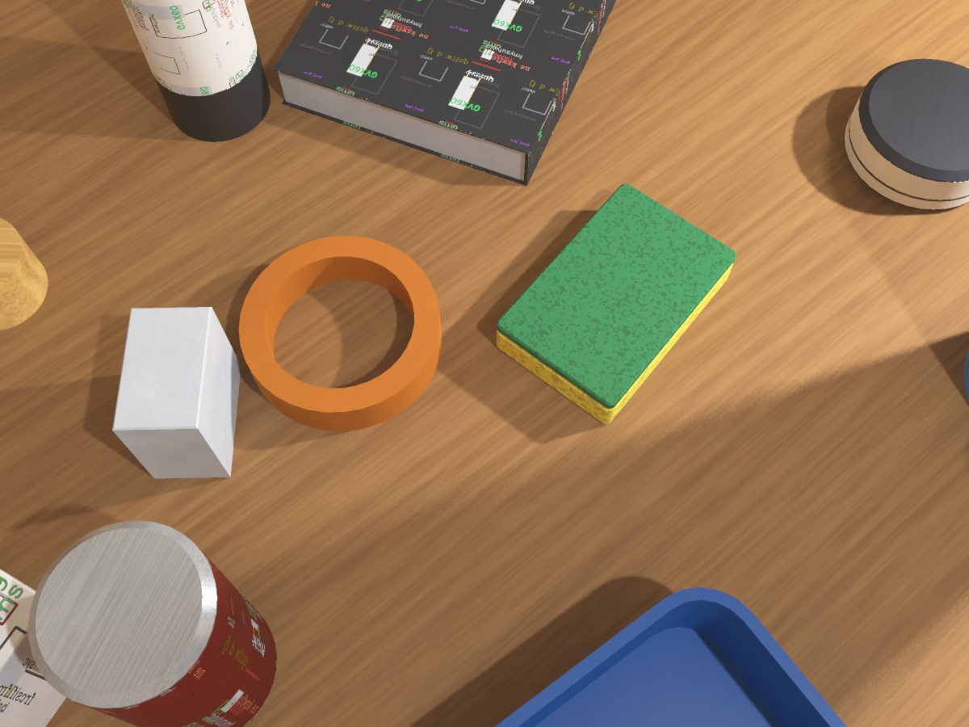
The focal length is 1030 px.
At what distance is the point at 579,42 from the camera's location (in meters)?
0.593

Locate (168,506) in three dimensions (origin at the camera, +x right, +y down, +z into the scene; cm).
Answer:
(-15.5, 7.0, 50.4)

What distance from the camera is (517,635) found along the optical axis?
1.559ft

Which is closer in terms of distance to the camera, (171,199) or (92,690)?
(92,690)

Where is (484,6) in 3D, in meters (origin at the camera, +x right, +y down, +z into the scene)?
(0.000, -0.210, 0.606)

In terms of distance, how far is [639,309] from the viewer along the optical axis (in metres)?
0.521

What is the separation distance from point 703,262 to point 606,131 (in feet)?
0.384

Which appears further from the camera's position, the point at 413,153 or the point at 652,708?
the point at 413,153

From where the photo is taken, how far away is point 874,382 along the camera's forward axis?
0.530 m

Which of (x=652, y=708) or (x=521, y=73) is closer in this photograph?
(x=652, y=708)

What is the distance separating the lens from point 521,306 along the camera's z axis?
0.522 meters

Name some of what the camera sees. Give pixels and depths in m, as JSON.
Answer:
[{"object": "can", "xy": [150, 631], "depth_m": 0.356}]

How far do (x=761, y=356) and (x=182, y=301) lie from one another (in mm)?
309

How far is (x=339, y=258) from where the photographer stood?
0.539m

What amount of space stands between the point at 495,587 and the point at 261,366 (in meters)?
0.158

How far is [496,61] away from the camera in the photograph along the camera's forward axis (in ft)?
1.925

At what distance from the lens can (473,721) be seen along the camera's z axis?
459 mm

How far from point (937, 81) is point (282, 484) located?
16.46 inches
